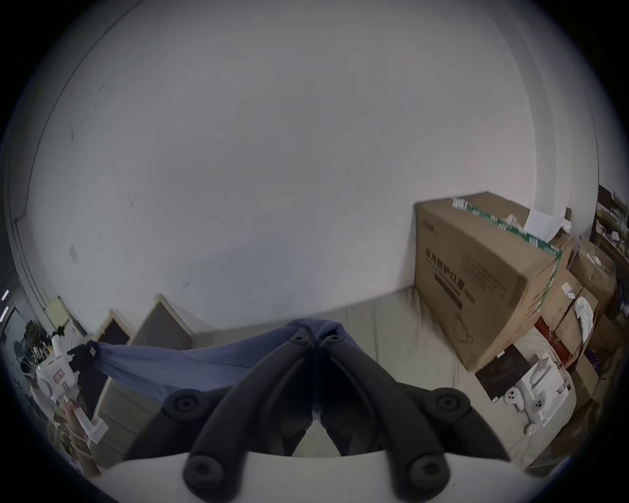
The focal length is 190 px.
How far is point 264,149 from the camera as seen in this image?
2.020ft

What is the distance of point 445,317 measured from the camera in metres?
0.66

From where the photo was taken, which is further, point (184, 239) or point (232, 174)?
point (184, 239)

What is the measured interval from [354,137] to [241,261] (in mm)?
728

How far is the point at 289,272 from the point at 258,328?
425 mm

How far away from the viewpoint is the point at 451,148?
627mm

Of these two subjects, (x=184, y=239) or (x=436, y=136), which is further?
(x=184, y=239)

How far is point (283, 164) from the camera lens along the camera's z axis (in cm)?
65.0

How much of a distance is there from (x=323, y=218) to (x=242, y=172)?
38.2 centimetres

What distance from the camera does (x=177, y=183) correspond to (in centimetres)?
62.9

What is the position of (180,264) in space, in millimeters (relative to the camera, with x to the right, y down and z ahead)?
(-702, 68, 814)

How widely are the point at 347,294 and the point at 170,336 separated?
43.37 inches

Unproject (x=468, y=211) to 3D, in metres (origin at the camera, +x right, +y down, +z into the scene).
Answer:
(0.644, -0.168, 0.593)

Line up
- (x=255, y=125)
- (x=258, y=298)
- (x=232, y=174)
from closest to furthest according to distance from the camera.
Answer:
(x=255, y=125)
(x=232, y=174)
(x=258, y=298)

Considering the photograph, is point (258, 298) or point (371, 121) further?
point (258, 298)

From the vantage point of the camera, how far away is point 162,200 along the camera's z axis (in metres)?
0.65

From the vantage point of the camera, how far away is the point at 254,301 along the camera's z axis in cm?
94.8

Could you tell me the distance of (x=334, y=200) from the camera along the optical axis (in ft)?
2.41

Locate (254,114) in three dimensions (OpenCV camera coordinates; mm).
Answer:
(-223, -508, 546)

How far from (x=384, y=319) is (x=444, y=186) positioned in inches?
28.31

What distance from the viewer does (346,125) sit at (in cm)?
59.0

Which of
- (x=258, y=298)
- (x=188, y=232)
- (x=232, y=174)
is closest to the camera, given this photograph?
(x=232, y=174)

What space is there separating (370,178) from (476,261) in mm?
504
